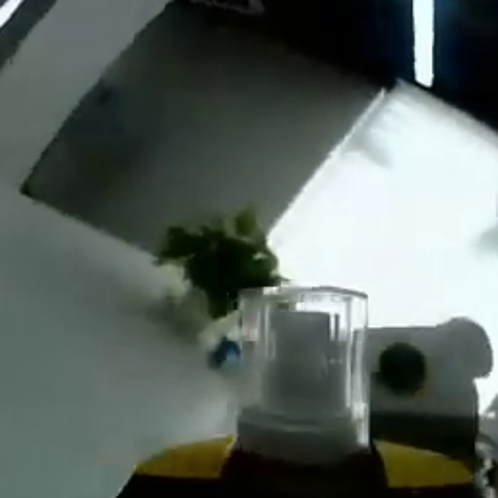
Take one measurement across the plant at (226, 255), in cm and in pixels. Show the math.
Real span ~ 25.9 cm
Opposite edges: (186, 276), (264, 237)
Span in the image = sqrt((264 - 186)**2 + (276 - 237)**2) = 87 px
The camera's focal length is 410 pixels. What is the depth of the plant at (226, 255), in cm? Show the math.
Depth = focal length * real span / span in the image = 410 * 25.9 / 87 = 122.1 cm
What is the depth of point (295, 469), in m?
0.088
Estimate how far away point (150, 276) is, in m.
1.341
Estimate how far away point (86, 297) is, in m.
0.782
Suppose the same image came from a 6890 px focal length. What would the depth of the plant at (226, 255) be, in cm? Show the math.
Depth = focal length * real span / span in the image = 6890 * 25.9 / 87 = 2051.2 cm
